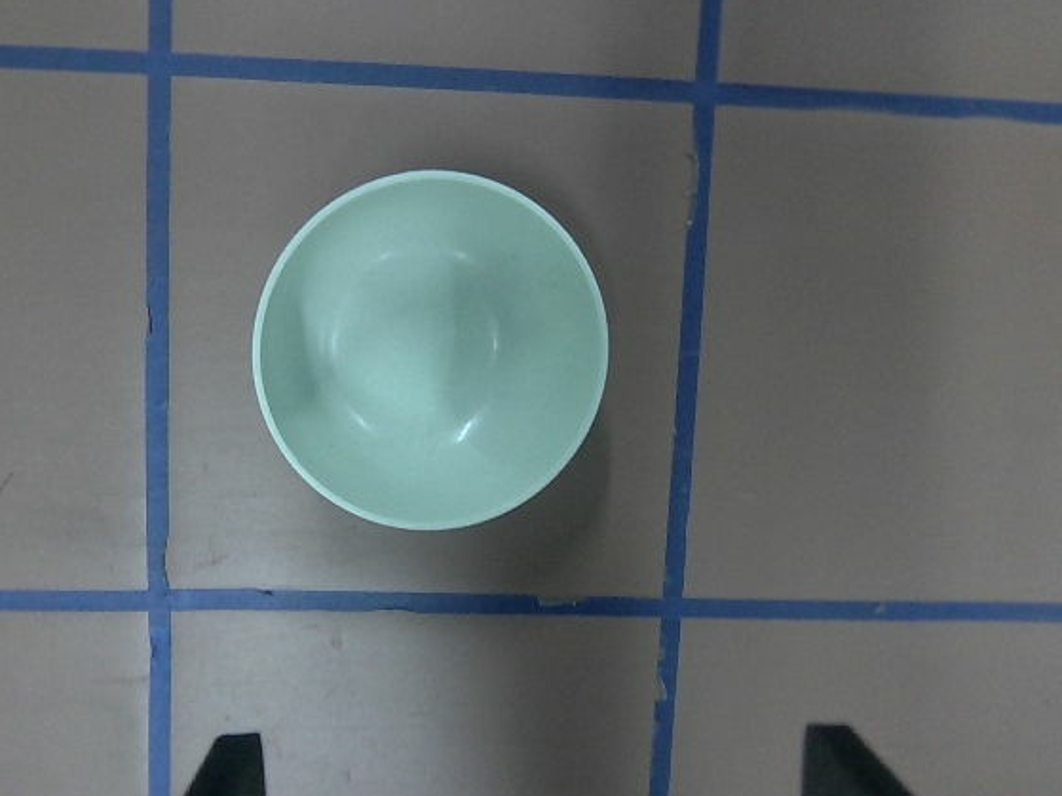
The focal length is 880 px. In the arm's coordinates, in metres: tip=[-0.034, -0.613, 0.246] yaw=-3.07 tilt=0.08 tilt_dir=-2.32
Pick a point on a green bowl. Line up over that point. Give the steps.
Green bowl: at (430, 348)
Spot straight below the gripper: (457, 525)
Error right in the picture ≈ -0.011 m
Error up in the picture ≈ 0.082 m
Picture right, in the arm's axes = (cos(yaw), sin(yaw)) = (cos(-3.07), sin(-3.07)) = (-0.997, -0.072)
Picture up, in the arm's axes = (-sin(yaw), cos(yaw)) = (0.072, -0.997)
Move = error right × picture right + error up × picture up = -0.011 × (-0.997, -0.072) + 0.082 × (0.072, -0.997) = (0.017, -0.081) m
New position = tip + move = (-0.034, -0.613) + (0.017, -0.081) = (-0.017, -0.694) m
Distance to move = √(0.017² + (-0.081)²) = 0.083 m
Lined up before the move (within 0.02 m)? 0.083 ≥ 0.02, so no
